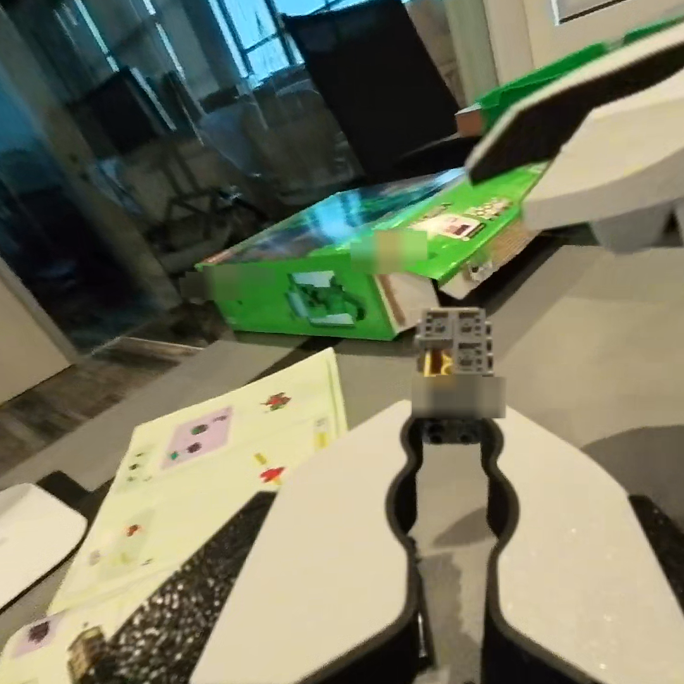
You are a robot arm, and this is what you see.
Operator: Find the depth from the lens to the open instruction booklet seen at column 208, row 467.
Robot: 0.363m.
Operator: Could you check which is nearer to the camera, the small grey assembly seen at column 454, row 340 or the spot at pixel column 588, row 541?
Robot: The spot at pixel column 588, row 541.
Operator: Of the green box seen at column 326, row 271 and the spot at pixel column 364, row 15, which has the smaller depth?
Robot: The green box seen at column 326, row 271.
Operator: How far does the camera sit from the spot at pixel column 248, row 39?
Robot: 5.573m.
